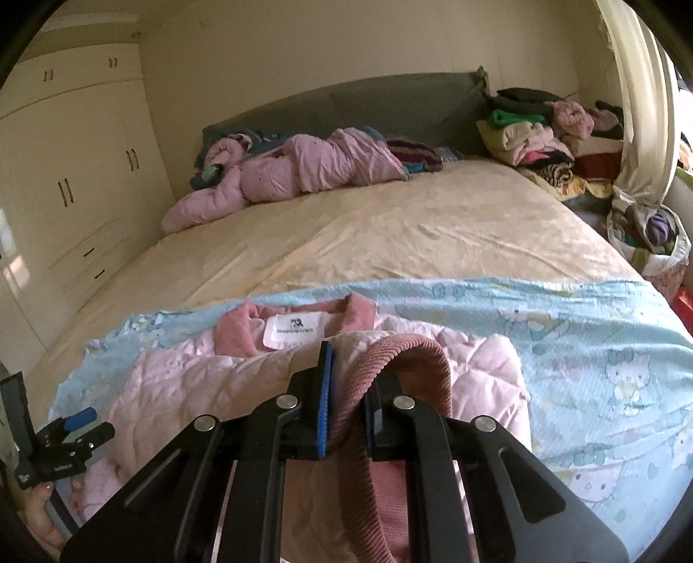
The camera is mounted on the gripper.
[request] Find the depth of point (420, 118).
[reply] 141.5 cm or so.
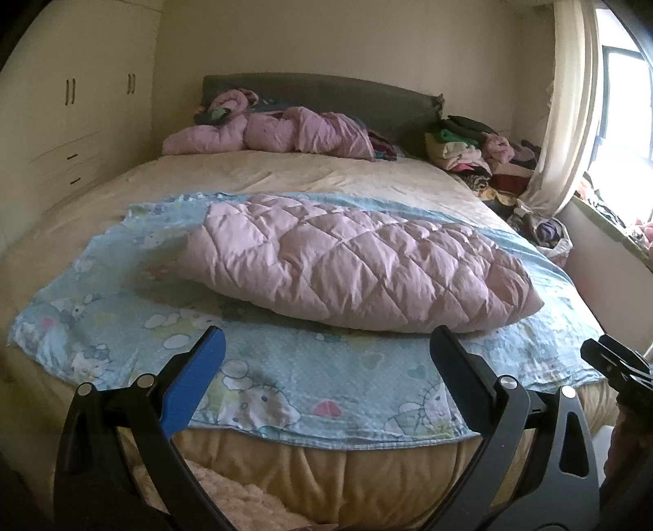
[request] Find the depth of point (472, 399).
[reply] 7.0 cm or so.
